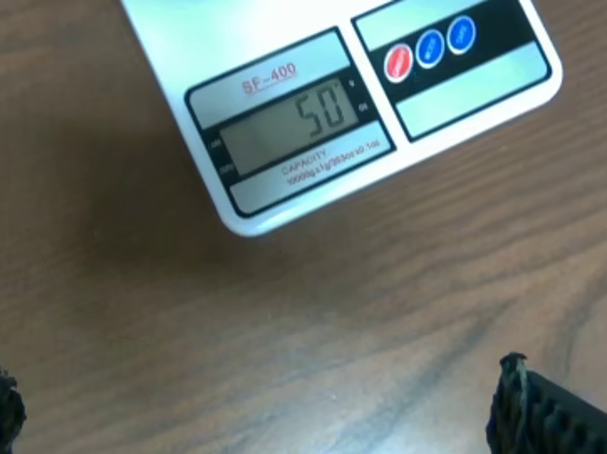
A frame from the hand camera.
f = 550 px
What's the minimum gripper opening that fits around the display at column 306, row 118? (Unit: centimetres)

1.9 cm

What's the overall length of the display at column 306, row 118?
1: 5.1 cm
2: 3.2 cm

1

